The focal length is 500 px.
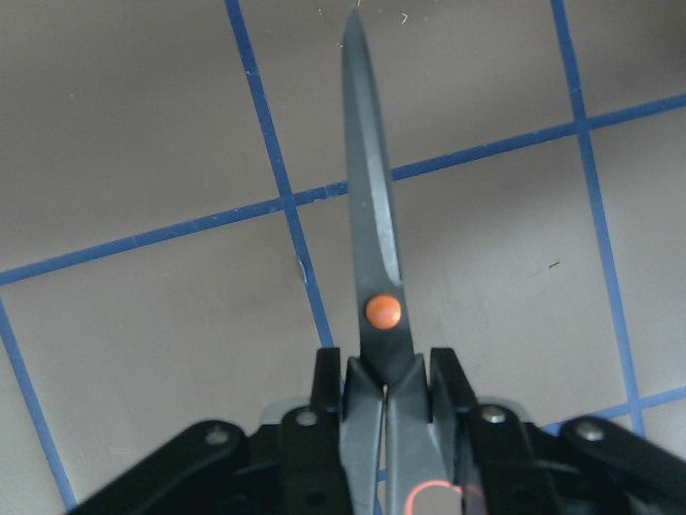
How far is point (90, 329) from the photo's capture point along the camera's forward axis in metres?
0.384

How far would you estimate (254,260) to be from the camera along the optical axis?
0.384 meters

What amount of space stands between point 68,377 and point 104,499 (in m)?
0.355

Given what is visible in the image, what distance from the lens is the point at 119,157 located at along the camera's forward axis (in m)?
0.369

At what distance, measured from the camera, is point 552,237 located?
396mm

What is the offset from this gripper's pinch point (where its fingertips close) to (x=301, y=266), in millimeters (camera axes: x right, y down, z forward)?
(-50, -30, 228)

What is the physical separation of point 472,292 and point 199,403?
23.3cm

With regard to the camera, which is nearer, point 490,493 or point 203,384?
point 490,493

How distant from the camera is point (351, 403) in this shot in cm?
14.0

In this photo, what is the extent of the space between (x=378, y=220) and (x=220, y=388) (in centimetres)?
30.4

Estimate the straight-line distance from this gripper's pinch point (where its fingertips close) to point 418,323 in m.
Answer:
0.243

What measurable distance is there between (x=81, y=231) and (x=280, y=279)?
15.1 cm

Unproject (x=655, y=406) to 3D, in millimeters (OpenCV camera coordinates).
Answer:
(255, 126, 420)

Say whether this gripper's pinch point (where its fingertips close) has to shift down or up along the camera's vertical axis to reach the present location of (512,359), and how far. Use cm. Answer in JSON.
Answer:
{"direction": "down", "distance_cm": 4.6}

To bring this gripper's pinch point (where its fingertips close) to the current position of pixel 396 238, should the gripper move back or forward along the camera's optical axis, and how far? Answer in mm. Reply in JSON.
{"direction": "back", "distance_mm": 19}

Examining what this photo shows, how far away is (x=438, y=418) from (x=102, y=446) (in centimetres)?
35.6

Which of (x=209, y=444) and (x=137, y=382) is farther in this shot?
(x=137, y=382)

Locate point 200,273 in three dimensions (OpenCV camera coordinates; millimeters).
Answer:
(-115, 13, 383)

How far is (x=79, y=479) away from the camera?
39.8 centimetres

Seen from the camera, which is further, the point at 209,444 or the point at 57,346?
the point at 57,346

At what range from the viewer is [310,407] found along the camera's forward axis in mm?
116

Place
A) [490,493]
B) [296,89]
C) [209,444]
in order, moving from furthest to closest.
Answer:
1. [296,89]
2. [209,444]
3. [490,493]

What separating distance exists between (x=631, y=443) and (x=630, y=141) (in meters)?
0.356

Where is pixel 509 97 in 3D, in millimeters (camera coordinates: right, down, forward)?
(120, -120, 380)

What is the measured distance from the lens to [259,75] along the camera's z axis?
367 millimetres

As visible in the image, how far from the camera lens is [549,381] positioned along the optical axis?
1.349 ft

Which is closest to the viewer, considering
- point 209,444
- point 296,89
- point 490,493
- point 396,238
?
point 490,493
